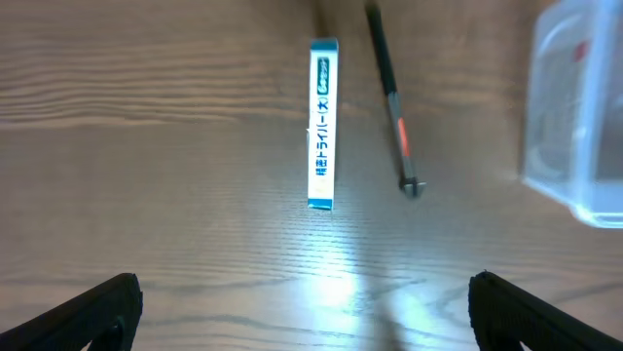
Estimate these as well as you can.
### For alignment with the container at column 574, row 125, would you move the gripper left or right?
right

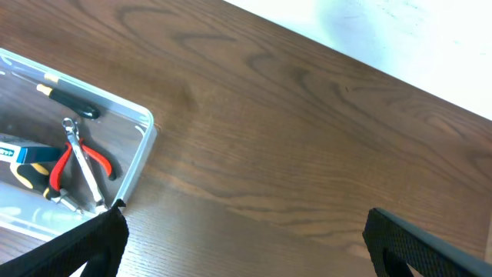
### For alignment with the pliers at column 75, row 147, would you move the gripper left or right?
left

